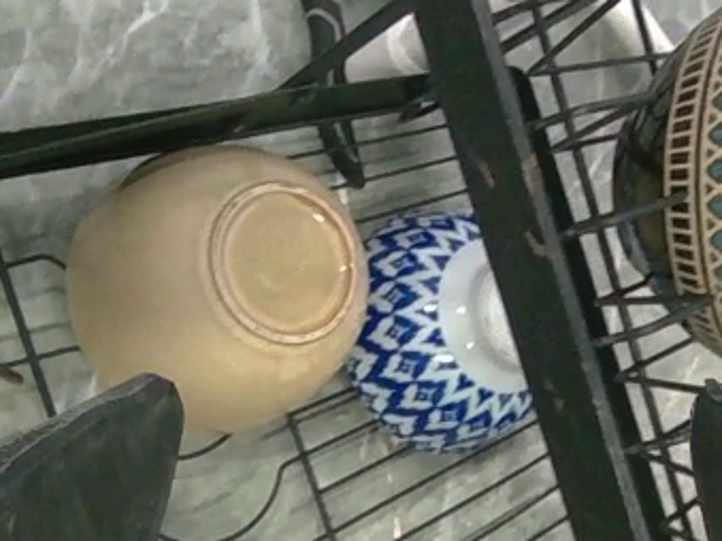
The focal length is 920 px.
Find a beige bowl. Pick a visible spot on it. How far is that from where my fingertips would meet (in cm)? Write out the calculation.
Where the fingertips would meet: pixel (430, 395), depth ~ 14.9 cm
Beige bowl: pixel (216, 254), depth ~ 30.9 cm
Ahead = object depth - fingertip depth = 30.9 - 14.9 = 16.0 cm
Right of the fingertips ~ -7.9 cm
Down from the fingertips ~ -2.8 cm
Distance = sqrt(ahead**2 + right**2 + down**2) = sqrt(16.0**2 + (-7.9)**2 + (-2.8)**2) = 18.1 cm
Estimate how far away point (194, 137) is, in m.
0.34
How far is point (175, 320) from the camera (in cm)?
30.8
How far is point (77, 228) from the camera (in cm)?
34.7
